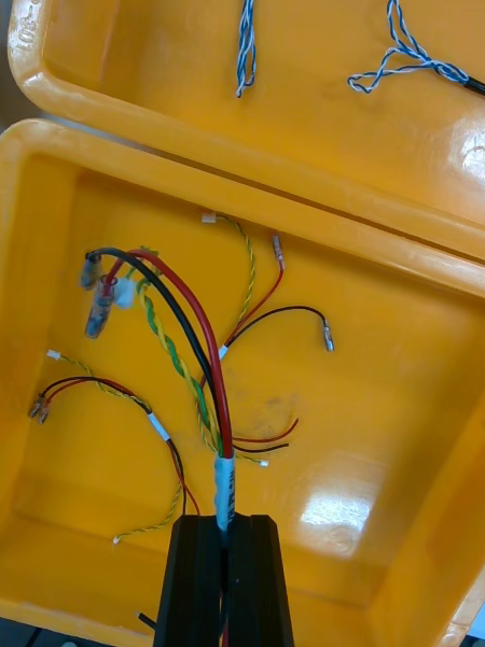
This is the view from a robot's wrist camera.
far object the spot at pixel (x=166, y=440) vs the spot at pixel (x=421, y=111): The spot at pixel (x=166, y=440)
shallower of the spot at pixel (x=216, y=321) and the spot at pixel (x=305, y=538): The spot at pixel (x=216, y=321)
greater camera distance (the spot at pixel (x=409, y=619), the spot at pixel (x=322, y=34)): The spot at pixel (x=409, y=619)
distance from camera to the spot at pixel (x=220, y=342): 28.7 cm
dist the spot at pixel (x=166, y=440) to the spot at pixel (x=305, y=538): 13.8 cm
